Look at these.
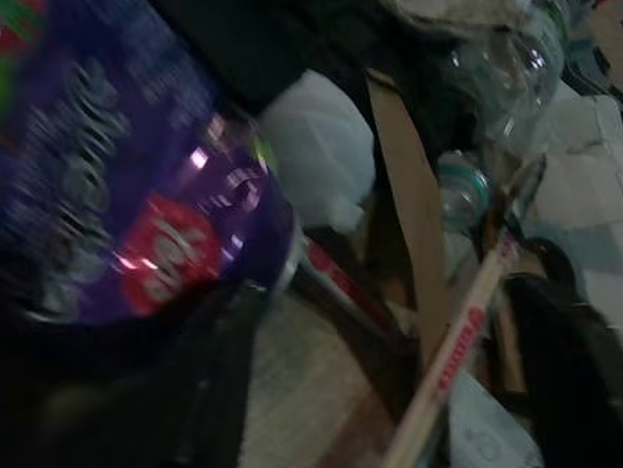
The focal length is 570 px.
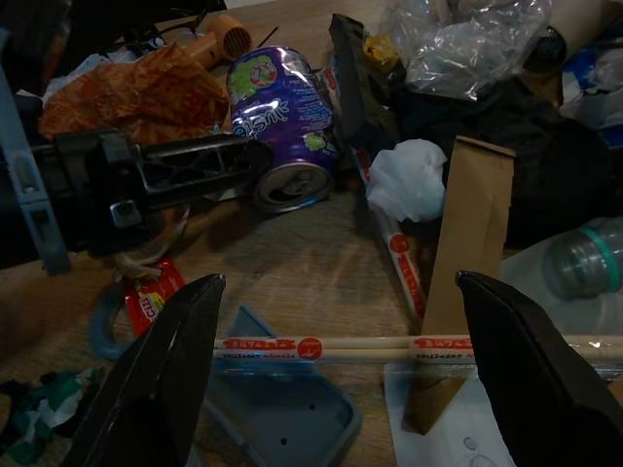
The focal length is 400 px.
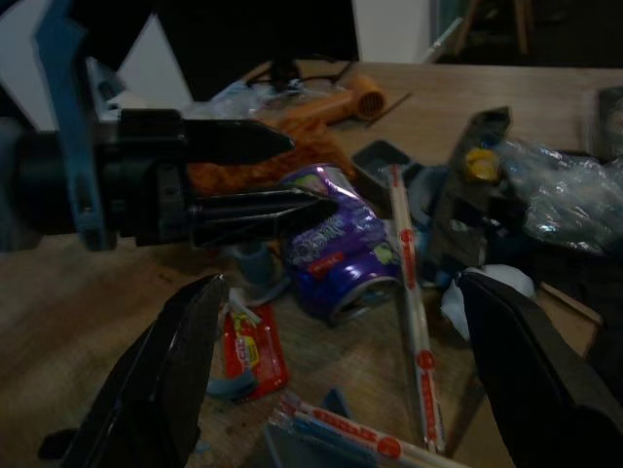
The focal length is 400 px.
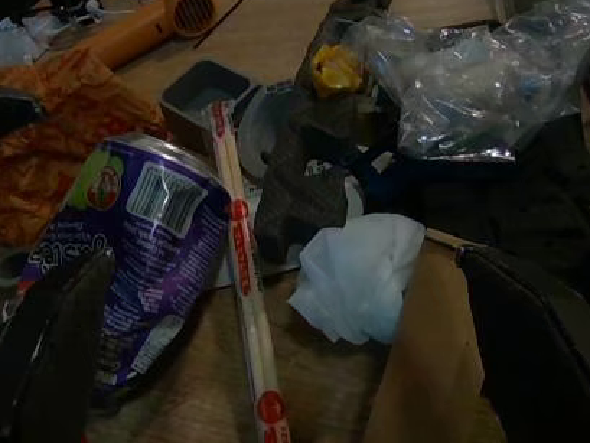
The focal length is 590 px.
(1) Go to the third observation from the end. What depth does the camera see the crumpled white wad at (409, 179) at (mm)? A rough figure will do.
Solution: 185
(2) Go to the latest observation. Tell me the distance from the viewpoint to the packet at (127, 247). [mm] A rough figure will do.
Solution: 212
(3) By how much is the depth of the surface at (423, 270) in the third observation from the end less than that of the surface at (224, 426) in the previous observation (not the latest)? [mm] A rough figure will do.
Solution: 30
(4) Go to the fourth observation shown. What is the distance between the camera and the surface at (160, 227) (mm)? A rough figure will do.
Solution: 213
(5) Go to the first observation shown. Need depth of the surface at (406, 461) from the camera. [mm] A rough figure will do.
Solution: 144
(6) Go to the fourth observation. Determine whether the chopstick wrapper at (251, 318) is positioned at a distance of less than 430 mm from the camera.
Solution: yes
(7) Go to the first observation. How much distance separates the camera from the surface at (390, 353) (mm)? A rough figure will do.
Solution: 174
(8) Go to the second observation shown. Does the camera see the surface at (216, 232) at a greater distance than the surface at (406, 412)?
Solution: yes
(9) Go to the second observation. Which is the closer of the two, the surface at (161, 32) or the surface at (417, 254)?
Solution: surface at (417, 254)
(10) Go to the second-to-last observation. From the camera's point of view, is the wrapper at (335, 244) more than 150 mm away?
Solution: yes
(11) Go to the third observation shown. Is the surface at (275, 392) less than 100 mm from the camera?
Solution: no
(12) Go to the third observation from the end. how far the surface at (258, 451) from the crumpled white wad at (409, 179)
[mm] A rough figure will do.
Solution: 135
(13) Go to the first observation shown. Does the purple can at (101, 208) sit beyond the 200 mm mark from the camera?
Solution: no
